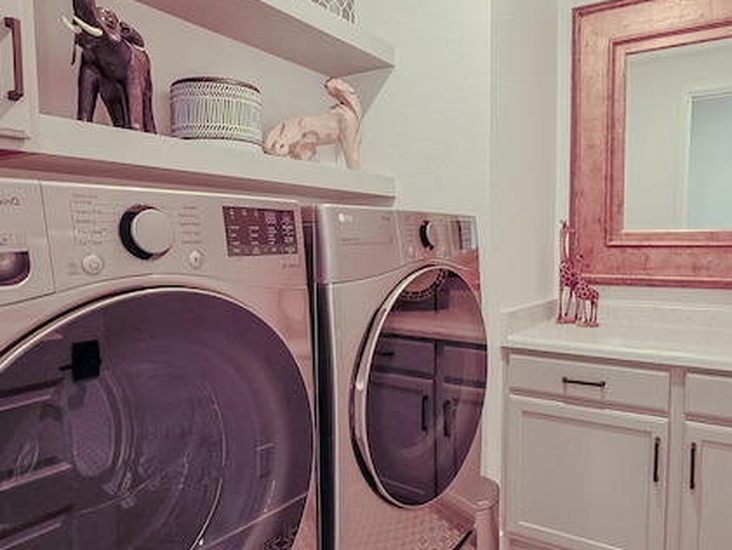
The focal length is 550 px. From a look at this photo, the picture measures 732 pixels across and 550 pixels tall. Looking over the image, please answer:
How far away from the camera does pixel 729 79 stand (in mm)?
1937

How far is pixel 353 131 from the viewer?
6.10 feet

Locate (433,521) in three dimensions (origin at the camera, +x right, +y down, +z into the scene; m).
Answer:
(0.17, 0.60, 1.34)

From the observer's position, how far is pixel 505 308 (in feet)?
6.26

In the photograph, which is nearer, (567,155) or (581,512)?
(581,512)

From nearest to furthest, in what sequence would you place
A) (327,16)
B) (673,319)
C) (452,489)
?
(452,489), (327,16), (673,319)

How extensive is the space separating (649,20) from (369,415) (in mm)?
1946

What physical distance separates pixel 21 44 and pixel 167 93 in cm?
64

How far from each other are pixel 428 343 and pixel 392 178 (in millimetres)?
862

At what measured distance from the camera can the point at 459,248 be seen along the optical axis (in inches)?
55.8

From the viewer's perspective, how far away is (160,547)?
85cm

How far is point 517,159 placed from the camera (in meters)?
1.97

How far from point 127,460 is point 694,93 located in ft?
7.25

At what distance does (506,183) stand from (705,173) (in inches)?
31.0

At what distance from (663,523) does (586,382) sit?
0.47 metres

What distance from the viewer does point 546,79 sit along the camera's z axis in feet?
7.22

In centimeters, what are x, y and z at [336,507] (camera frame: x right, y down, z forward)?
(-5, 45, 106)

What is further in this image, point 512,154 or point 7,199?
point 512,154

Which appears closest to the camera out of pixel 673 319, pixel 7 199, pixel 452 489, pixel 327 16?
pixel 7 199

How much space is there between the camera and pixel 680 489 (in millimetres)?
1569

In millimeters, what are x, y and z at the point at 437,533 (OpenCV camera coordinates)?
(182, 643, 1353)

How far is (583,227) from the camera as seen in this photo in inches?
88.1
